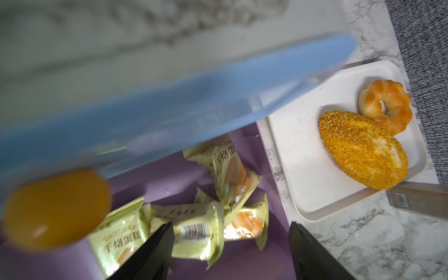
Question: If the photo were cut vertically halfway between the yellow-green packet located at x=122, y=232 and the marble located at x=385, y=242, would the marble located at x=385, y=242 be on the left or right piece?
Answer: right

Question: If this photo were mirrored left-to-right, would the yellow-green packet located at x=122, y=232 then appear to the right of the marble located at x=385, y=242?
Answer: yes

